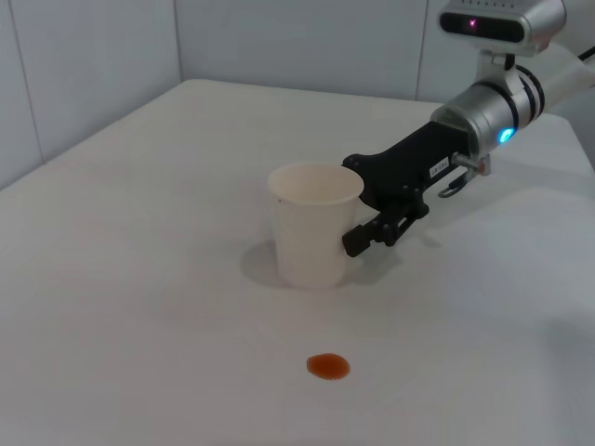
How long is the stain? Roughly is fine.
Answer:
3 centimeters
width check, the cup vs 3 centimeters: is it wider
Answer yes or no.
Answer:
yes
Q: distance between the cup seen at (315, 228) and the stain seen at (327, 367)? Roughly is fine.
Answer:
10 centimeters
Guess the length of the cup. Roughly is fine.
Answer:
10 centimeters
The cup — depth? Roughly is fine.
Answer:
41 centimeters
